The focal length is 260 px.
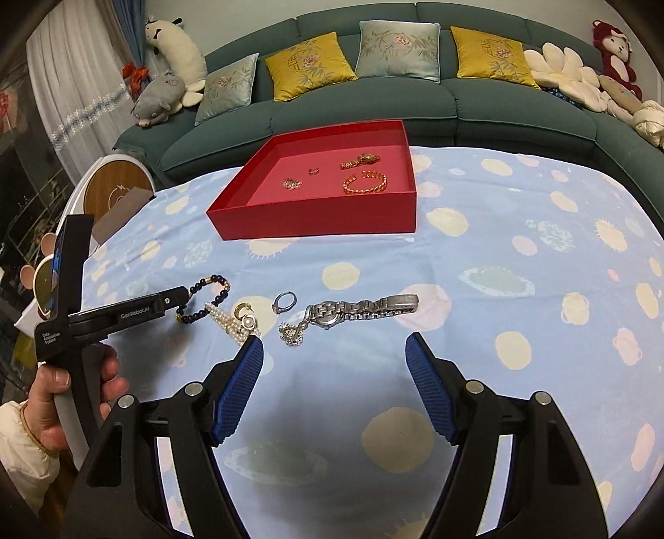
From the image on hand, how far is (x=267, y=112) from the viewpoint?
0.93m

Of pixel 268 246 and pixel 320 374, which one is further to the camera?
pixel 268 246

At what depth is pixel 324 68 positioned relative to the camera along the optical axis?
3.146ft

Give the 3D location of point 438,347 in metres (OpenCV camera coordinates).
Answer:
(0.078, 0.057, 0.170)

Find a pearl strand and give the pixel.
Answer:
(233,324)

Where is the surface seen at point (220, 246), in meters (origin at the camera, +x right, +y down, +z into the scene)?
(-0.145, -0.030, 0.311)

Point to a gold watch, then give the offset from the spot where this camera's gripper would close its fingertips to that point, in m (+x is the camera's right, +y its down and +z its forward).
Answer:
(360,159), offset (0.042, -0.206, 0.240)

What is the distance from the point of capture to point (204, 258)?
0.996 feet

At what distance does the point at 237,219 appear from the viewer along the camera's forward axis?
280 millimetres

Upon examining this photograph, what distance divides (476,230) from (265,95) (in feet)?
4.68

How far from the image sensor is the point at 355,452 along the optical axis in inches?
5.28

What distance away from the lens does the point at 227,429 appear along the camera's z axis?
0.07m

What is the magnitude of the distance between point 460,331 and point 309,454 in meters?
0.14

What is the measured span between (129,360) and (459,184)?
466 millimetres

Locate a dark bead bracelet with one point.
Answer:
[206,299]

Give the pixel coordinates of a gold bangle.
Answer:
(365, 183)

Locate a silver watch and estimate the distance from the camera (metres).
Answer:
[361, 310], 0.204 metres

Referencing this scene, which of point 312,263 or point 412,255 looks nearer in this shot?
point 412,255

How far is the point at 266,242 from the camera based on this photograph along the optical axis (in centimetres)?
28.7

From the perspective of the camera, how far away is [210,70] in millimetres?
1244

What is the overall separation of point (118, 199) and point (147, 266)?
1006 millimetres

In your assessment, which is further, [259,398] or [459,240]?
[459,240]

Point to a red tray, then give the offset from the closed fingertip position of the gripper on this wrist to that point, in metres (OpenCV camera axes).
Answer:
[311, 226], offset (-0.023, -0.082, 0.141)
